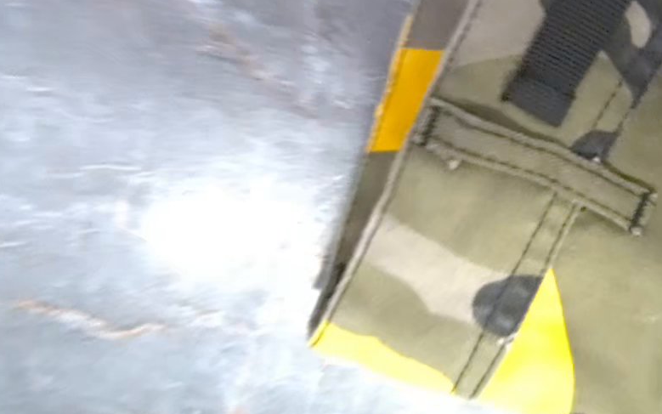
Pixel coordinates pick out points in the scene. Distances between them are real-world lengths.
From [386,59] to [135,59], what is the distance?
60 mm

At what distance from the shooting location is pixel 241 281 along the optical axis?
170 mm

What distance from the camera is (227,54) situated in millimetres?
148

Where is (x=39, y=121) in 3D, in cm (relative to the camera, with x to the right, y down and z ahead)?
(-6.7, -2.1, 15.7)

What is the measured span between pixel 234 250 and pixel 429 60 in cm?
7.1

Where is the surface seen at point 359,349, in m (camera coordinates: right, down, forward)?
(0.009, 0.034, 0.156)

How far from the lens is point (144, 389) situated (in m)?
0.183

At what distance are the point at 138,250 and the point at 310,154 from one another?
5.0cm

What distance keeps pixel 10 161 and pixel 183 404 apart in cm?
7.5

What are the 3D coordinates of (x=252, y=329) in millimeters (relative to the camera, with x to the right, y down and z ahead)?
(-19, 31, 175)

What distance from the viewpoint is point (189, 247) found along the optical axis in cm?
16.7

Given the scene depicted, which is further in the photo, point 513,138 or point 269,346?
point 269,346

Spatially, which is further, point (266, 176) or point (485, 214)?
point (266, 176)

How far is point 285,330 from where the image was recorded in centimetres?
17.5

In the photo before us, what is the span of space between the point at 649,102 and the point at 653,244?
1.36 inches

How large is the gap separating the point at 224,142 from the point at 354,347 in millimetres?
59

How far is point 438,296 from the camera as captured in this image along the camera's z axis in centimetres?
14.5

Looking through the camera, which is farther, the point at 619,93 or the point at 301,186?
the point at 301,186

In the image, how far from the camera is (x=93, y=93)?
15.4 cm

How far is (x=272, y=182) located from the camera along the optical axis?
16.0 cm

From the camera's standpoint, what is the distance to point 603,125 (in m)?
0.126

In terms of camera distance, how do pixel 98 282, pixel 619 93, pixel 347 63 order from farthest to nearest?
pixel 98 282 → pixel 347 63 → pixel 619 93

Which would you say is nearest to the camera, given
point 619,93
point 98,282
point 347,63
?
point 619,93
